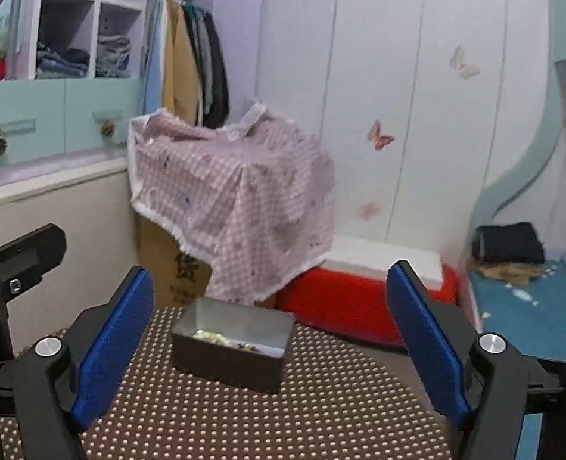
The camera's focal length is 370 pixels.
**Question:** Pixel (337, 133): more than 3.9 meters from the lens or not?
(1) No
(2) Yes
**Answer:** (1)

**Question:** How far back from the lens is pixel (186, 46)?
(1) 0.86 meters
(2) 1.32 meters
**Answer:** (2)

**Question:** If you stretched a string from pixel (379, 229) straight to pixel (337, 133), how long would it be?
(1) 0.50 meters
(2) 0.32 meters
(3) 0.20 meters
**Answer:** (1)

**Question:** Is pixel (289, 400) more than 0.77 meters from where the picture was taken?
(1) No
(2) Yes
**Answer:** (1)

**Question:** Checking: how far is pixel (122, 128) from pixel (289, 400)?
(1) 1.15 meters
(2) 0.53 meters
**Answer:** (1)

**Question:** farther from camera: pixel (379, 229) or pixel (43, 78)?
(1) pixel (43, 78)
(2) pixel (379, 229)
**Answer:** (2)

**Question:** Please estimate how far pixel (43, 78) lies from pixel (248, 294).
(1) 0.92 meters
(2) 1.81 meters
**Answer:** (1)

